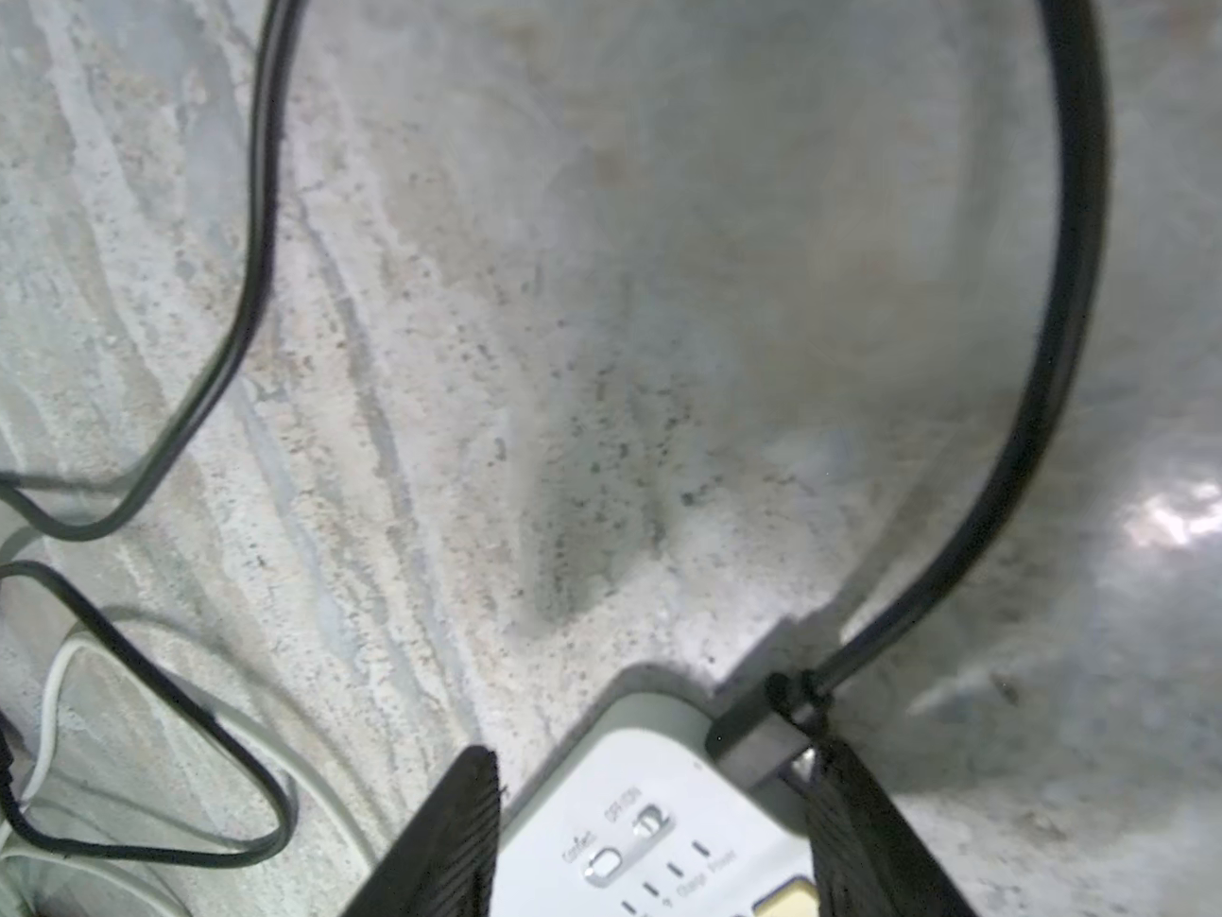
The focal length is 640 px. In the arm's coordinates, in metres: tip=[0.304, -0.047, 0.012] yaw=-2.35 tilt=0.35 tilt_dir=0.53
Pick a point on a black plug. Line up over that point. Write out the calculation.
Black plug: at (753, 739)
Going straight down, the gripper lands at: (656, 750)
Error right in the picture ≈ 0.015 m
Error up in the picture ≈ 0.008 m
Picture right, in the arm's axes = (cos(yaw), sin(yaw)) = (cos(-2.35), sin(-2.35)) = (-0.703, -0.711)
Picture up, in the arm's axes = (-sin(yaw), cos(yaw)) = (0.711, -0.703)
Move = error right × picture right + error up × picture up = 0.015 × (-0.703, -0.711) + 0.008 × (0.711, -0.703) = (-0.005, -0.016) m
Target = tip + move = (0.304, -0.047) + (-0.005, -0.016) = (0.299, -0.063) m
Length of the move = √((-0.005)² + (-0.016)²) = 0.017 m
Lined up to begin with (within 0.02 m)? 0.017 < 0.02, so yes
